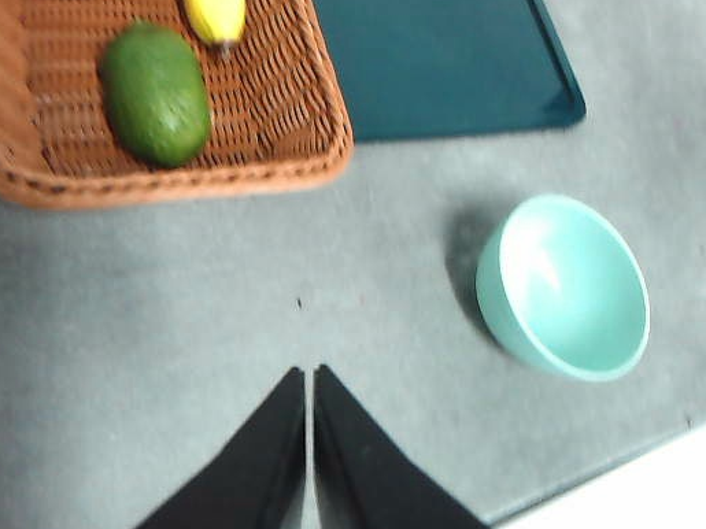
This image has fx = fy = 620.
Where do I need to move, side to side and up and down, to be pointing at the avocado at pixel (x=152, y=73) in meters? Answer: 0.082 to the left / 0.037 up
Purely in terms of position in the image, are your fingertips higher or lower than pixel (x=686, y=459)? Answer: higher
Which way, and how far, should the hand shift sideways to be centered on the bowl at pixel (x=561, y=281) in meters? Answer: 0.188 to the right
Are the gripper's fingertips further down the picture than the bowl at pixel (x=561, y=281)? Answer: yes
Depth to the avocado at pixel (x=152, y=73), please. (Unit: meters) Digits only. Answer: 0.320
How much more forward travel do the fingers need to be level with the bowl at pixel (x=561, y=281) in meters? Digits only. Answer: 0.323
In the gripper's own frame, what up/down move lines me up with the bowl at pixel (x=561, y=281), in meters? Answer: 0.126 down
